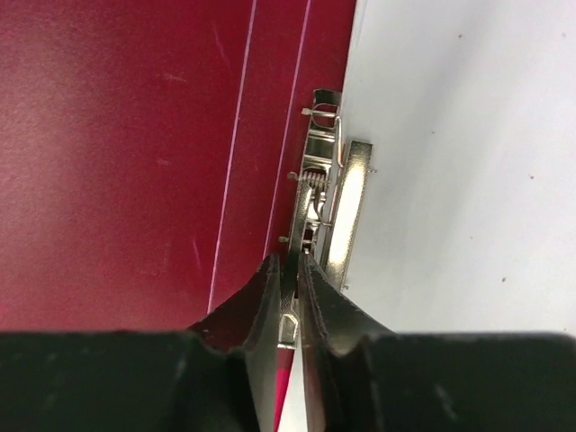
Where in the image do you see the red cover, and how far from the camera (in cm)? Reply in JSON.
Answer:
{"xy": [74, 162], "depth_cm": 13.3}

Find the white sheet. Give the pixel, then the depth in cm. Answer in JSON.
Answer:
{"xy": [525, 181], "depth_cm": 16.1}

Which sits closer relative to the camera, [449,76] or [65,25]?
[65,25]

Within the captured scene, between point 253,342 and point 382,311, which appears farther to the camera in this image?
point 382,311

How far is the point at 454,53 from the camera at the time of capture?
144mm

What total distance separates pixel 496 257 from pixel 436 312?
3.5 centimetres

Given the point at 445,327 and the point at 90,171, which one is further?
the point at 445,327

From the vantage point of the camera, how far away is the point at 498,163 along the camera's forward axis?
6.18 inches

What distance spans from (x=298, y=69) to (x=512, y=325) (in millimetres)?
151

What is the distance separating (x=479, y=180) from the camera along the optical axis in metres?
0.158

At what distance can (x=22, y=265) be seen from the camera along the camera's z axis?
0.456ft

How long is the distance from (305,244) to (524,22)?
0.118 metres

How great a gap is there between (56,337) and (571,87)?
0.191 metres

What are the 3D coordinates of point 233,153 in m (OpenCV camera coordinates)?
(-0.020, -0.023, 0.141)

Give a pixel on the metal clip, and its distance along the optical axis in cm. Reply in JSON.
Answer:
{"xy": [328, 198], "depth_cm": 14.9}

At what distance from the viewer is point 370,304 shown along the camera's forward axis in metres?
0.165

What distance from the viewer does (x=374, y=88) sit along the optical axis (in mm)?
142

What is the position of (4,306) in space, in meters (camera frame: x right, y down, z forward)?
(-0.103, 0.033, 0.142)

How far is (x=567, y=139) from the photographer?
0.523 feet

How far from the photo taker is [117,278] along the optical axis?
0.478 ft
